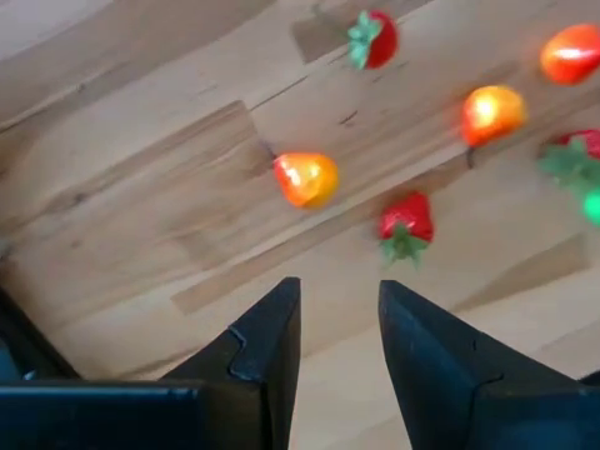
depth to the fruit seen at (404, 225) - 232 mm
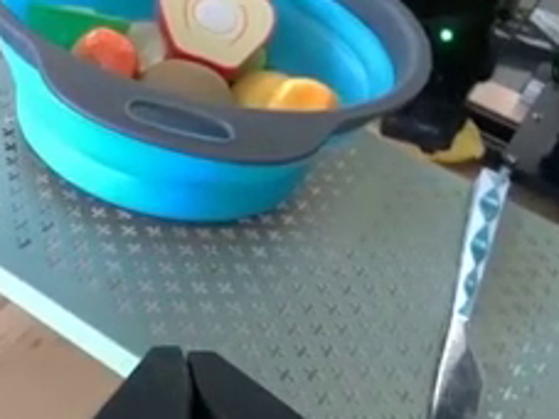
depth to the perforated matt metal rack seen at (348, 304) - 340 mm
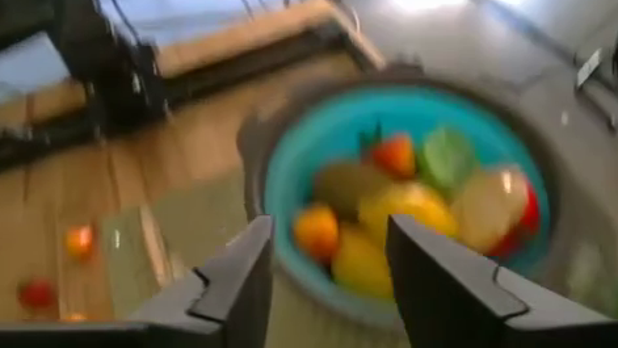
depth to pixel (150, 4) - 2566 mm
